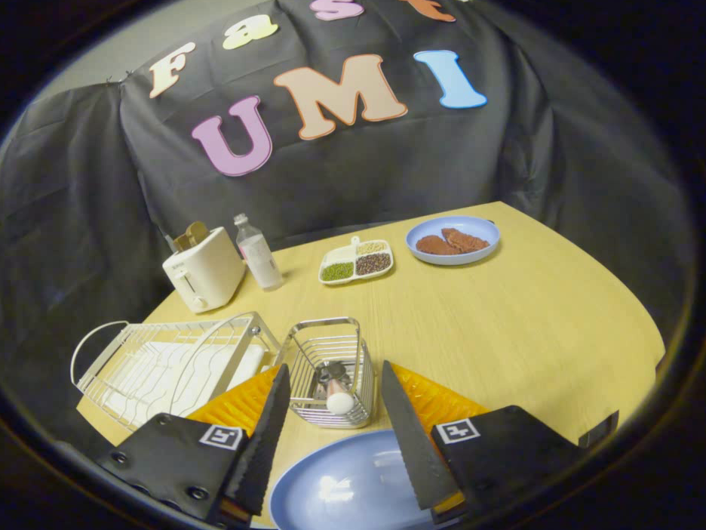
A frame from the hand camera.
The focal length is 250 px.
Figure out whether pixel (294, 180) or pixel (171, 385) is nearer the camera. Pixel (171, 385)
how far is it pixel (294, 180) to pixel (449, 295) Approximately 0.634 m
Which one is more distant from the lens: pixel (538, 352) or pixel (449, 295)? Pixel (449, 295)
